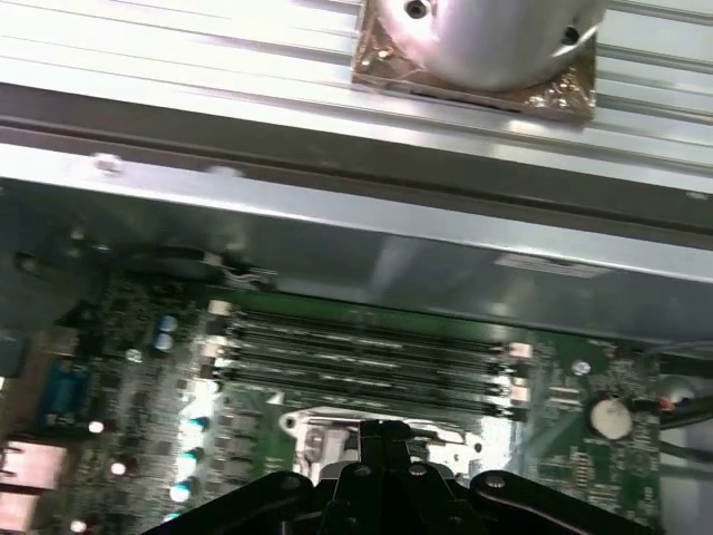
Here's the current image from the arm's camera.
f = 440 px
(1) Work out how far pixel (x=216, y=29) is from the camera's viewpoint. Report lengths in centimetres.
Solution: 28.6
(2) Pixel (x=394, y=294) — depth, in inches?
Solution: 7.9
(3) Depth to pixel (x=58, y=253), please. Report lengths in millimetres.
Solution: 157
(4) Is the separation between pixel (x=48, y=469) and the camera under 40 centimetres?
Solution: yes
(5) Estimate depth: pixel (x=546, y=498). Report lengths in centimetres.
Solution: 10.1
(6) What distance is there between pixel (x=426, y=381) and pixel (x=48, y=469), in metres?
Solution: 0.171
